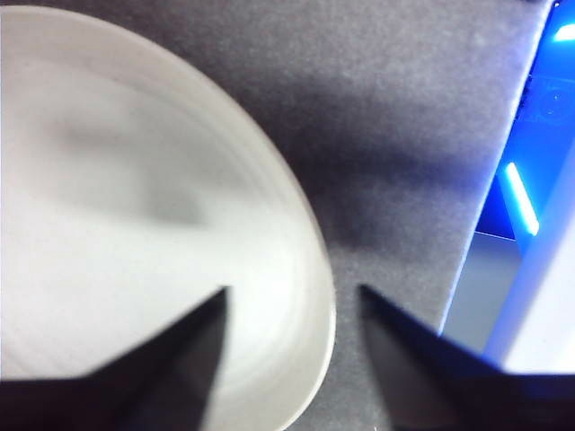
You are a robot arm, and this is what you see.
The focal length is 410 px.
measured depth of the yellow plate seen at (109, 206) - 171 millimeters.
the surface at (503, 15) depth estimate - 118 millimeters.
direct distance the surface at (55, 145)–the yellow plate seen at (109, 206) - 31 millimeters.
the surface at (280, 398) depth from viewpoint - 172 millimeters.
